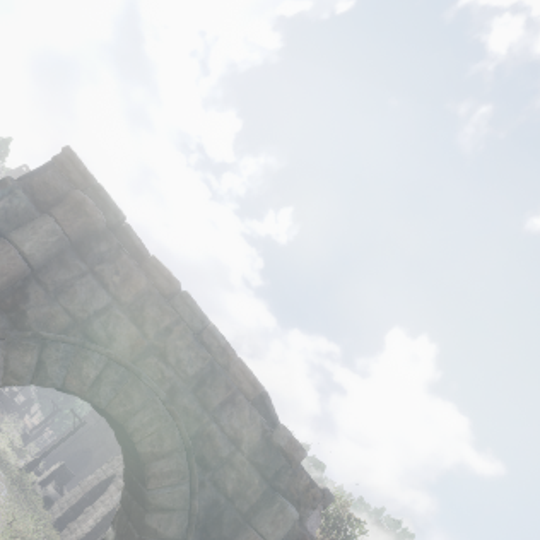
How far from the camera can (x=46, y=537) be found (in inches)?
1076

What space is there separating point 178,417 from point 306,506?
2.69 metres

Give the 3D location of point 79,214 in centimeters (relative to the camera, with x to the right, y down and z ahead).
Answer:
(-273, -82, 849)

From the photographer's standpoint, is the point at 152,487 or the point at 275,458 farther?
the point at 275,458

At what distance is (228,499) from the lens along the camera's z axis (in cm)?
876

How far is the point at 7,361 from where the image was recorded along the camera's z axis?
8.06 metres

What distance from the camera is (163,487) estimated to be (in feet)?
27.6

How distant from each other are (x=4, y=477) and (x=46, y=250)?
86.0 feet

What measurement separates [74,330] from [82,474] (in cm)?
5371

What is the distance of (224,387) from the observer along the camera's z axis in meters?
9.07

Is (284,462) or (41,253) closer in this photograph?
(41,253)

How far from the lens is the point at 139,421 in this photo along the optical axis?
27.8 ft

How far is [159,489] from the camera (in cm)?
840

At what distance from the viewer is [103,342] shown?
8565 mm

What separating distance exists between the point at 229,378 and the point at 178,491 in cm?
182

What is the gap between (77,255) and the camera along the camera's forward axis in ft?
28.5

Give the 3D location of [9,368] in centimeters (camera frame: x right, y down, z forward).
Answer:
(-350, 134, 805)

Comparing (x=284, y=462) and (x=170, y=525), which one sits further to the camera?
(x=284, y=462)

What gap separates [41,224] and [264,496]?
5.37m

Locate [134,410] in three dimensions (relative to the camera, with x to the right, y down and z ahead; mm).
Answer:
(-1962, 2094, 8494)

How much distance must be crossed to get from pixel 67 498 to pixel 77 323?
30187mm
